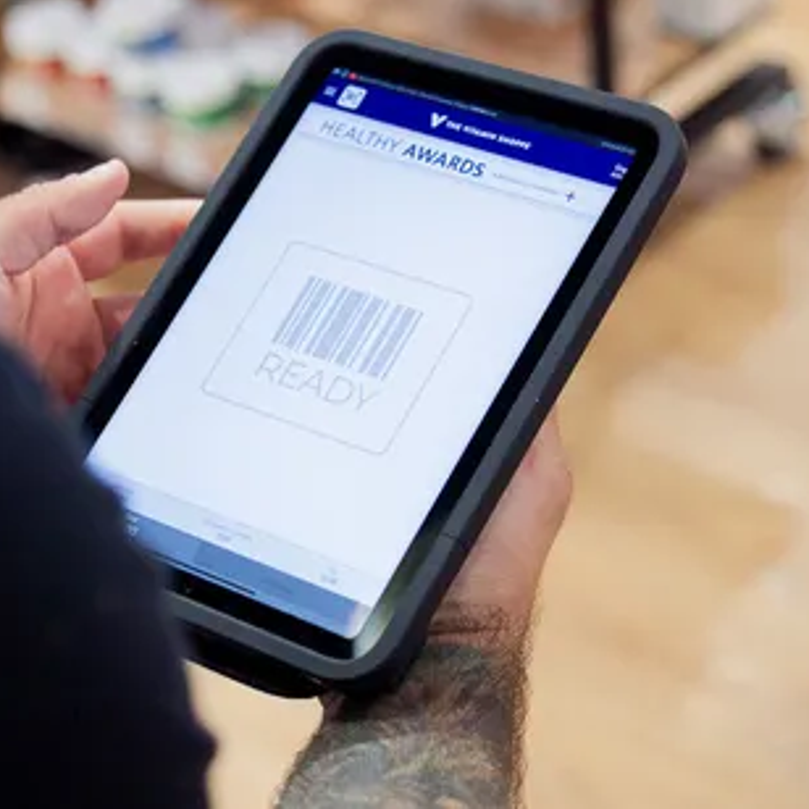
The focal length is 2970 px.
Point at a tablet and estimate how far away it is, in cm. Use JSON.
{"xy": [363, 348], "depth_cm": 95.2}
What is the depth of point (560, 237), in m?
0.953
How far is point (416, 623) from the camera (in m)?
0.915
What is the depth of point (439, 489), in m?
0.930
